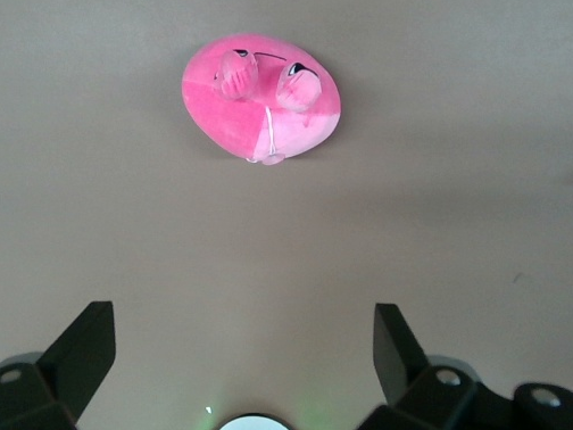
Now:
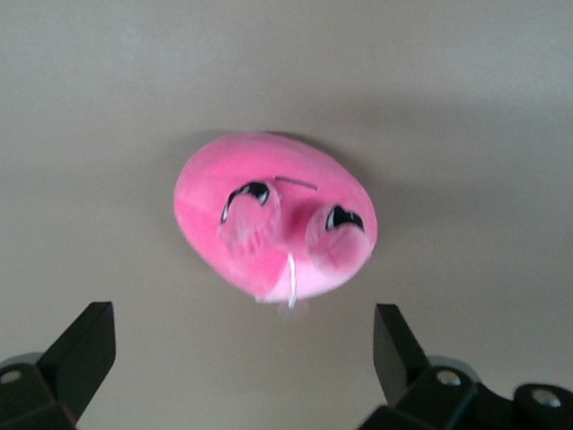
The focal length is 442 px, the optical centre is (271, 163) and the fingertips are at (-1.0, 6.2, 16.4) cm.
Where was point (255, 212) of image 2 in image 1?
[236, 59]
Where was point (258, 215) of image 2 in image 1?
[238, 62]
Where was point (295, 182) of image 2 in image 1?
[269, 55]
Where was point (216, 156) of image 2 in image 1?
[212, 46]
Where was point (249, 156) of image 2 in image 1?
[236, 40]
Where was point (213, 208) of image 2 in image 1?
[210, 80]
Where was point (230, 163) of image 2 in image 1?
[221, 46]
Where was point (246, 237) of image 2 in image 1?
[230, 76]
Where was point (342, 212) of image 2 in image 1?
[302, 66]
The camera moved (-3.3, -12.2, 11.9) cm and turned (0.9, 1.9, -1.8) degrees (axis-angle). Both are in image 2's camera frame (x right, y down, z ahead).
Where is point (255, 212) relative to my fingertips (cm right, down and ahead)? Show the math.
In image 1: (236, 59)
Lens distortion: small
Corrected for the turn = (236, 59) rotated by (-0.9, -1.9, 1.8) degrees = (225, 65)
Shift in y = 65 - 212 = -147 px
Pixels from centre = 65 - 163 = -98 px
Depth = (focal length * move down - pixels from centre * move ahead) / shift = (442 * (-12.2) - (-98) * 11.9) / (-147) = (-5392.4 - (-1166.2)) / (-147) = -4226.2 / (-147) = 28.7 cm
Right of the camera = (x - centre x) * depth / focal length = (255 - 271) * 28.7 / 442 = -1.0 cm
Down from the camera = (y - centre y) * depth / focal length = (212 - 163) * 28.7 / 442 = 3.2 cm
From the fingertips = (right, down, depth) - fingertips = (-1.0, 3.2, 28.7) - (-1.0, 6.2, 16.4) = (0.0, -3.0, 12.3) cm
Would the fingertips close on that exact spot? no
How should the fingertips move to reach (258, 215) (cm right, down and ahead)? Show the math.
In image 1: (238, 62)
Lens distortion: small
Corrected for the turn = (238, 62) rotated by (-0.9, -1.9, 1.8) degrees = (226, 68)
Shift in y = 68 - 215 = -147 px
Pixels from centre = 68 - 163 = -95 px
Depth = (focal length * move down - pixels from centre * move ahead) / shift = (442 * (-12.2) - (-95) * 11.9) / (-147) = (-5392.4 - (-1130.5)) / (-147) = -4261.9 / (-147) = 29.0 cm
Right of the camera = (x - centre x) * depth / focal length = (258 - 271) * 29.0 / 442 = -0.9 cm
Down from the camera = (y - centre y) * depth / focal length = (215 - 163) * 29.0 / 442 = 3.4 cm
From the fingertips = (right, down, depth) - fingertips = (-0.9, 3.4, 29.0) - (-1.0, 6.2, 16.4) = (0.1, -2.8, 12.6) cm
Would the fingertips close on that exact spot? no
